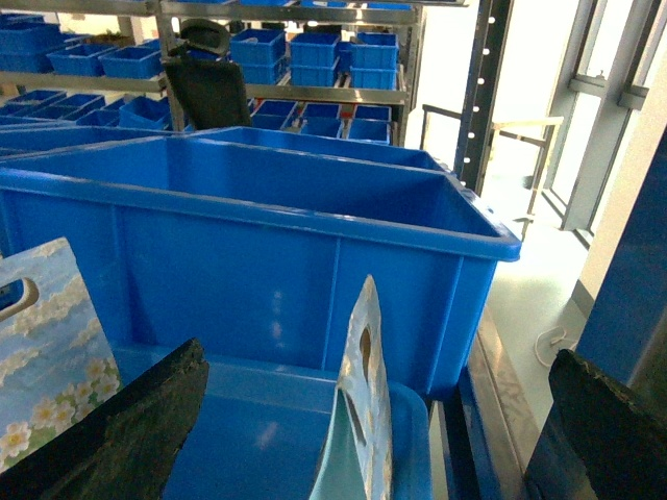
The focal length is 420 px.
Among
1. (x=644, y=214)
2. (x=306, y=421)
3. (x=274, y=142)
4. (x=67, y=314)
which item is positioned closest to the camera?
(x=644, y=214)

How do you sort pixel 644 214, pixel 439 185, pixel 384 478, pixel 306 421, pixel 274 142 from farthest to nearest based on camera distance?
1. pixel 274 142
2. pixel 439 185
3. pixel 306 421
4. pixel 384 478
5. pixel 644 214

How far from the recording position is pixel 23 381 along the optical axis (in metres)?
0.262

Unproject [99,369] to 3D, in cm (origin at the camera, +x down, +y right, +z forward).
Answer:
(8.5, -18.7, 32.1)

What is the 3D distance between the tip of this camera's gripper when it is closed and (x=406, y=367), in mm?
292

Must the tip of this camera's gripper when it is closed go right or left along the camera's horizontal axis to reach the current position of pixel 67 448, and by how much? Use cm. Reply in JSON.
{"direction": "left", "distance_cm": 5.2}

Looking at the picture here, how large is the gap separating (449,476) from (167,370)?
0.321m

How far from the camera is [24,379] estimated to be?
0.263 meters

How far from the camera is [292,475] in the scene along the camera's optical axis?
0.311 meters

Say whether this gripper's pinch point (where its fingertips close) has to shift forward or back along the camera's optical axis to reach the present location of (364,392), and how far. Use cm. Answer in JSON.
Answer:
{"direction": "forward", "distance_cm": 10.2}

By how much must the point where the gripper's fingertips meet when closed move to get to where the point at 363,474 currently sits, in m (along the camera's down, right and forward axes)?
(0.072, 0.000, 0.083)

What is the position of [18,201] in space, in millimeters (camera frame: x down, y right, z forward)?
(-49, -274, 351)

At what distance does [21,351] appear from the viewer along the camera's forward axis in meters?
0.262

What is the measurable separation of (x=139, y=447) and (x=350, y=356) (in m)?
0.124

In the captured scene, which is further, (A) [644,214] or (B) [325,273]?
(B) [325,273]

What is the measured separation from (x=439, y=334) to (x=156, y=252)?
0.834ft

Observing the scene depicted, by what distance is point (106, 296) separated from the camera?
0.381 meters

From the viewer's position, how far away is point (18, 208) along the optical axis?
0.353 m

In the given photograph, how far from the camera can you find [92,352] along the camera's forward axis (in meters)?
0.315

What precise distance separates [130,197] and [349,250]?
182 millimetres

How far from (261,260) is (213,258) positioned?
0.042 m

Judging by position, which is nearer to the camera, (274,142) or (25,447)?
(25,447)

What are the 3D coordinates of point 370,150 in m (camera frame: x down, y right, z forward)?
(-0.245, 0.063, 0.938)

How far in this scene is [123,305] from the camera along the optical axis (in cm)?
38.3

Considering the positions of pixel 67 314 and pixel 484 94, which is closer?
pixel 67 314

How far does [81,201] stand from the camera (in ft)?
1.133

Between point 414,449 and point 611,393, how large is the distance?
259 millimetres
